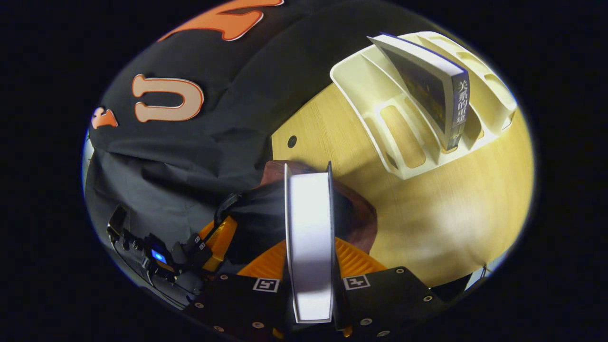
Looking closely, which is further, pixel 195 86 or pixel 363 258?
pixel 195 86

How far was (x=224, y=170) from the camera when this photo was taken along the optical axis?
659mm

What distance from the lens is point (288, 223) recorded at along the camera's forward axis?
11.5cm

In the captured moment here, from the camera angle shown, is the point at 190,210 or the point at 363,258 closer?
the point at 363,258

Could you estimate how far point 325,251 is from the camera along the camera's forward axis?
0.11 meters

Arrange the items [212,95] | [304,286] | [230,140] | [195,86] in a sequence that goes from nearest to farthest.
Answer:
[304,286], [195,86], [212,95], [230,140]

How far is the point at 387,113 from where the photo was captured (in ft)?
1.05

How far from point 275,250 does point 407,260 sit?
32.2 cm

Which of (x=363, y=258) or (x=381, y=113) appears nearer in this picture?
(x=363, y=258)

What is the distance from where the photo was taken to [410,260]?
0.765ft

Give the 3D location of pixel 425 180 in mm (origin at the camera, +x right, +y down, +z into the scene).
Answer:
(253, 13, 248)

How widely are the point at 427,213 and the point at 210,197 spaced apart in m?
0.81

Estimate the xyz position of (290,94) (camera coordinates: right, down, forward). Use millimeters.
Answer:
(-51, -325, 472)

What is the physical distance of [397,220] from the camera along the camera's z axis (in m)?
0.28

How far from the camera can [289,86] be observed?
42.9 cm

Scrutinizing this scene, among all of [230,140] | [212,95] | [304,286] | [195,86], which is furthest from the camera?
[230,140]

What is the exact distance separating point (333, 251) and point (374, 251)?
0.953 ft

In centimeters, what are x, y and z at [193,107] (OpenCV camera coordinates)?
(-38.7, -26.6, 37.4)

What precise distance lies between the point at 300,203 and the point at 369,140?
0.33 meters

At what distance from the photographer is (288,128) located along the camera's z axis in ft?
2.13

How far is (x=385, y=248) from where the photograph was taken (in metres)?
0.29

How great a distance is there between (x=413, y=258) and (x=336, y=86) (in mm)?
648

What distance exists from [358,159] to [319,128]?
0.21 meters
